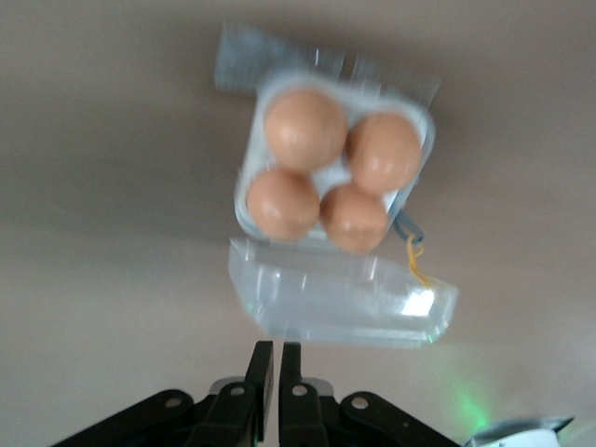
[request] Determine whether the orange-brown egg near (354, 219) is positioned at a distance of less than 16 in from the camera.
[reply] Yes.
[request] Estimate depth: the surface at (223, 174).
[reply] Approximately 9.7 in.
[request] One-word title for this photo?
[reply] Eggs
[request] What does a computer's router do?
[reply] A router passes data between networks, such as a home network and the internet.
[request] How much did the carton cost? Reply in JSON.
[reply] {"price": null, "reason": "can't tell from the photo"}
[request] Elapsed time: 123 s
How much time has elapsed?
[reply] The elapsed time is 123 s.
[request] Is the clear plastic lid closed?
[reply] No, the clear plastic lid is open.
[request] Does the surface at (187, 233) appear closer to the camera than the surface at (426, 412) in this picture?
[reply] Yes.
[request] From the camera's point of view, is the surface at (80, 331) or the box near (419, 117) farther away?
[reply] The surface at (80, 331).
